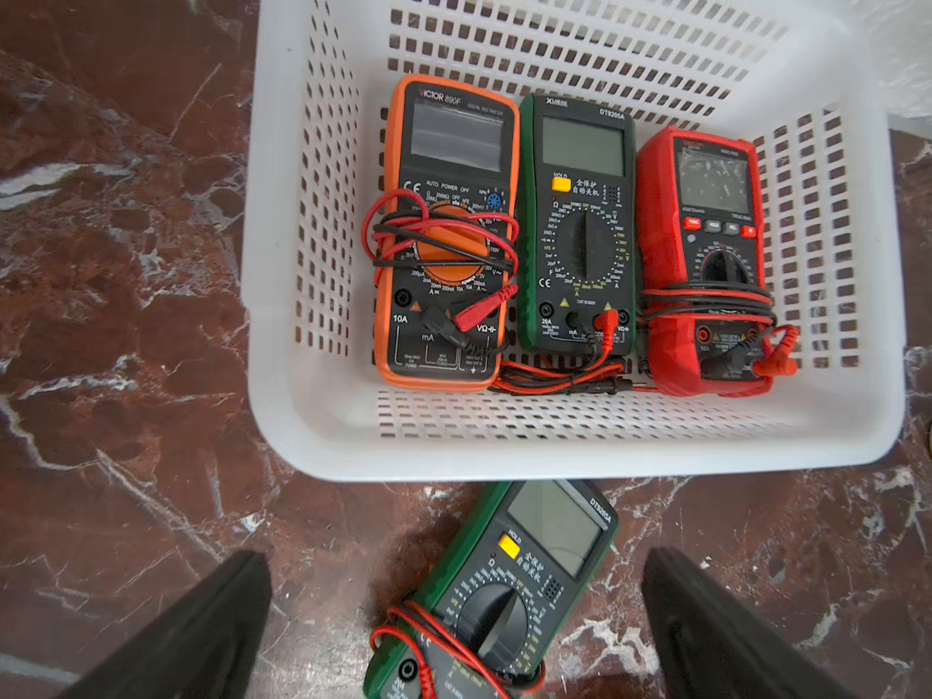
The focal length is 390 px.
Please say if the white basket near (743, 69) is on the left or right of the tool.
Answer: right
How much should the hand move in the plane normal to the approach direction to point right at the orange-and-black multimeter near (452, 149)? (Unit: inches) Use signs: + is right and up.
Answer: (-0.1, 3.2)
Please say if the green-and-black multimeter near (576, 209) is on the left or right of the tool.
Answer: right
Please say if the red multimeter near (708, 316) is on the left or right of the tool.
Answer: right
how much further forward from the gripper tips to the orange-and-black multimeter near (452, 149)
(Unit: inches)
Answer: 7.7
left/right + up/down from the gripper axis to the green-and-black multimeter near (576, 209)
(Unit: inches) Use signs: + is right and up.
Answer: (3.2, 1.8)
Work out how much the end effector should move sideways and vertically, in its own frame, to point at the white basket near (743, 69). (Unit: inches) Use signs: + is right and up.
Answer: (7.9, 5.0)
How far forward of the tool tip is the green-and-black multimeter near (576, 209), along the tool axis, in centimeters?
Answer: 21.2
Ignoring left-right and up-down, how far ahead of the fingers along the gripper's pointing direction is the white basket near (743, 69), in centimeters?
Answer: 26.1
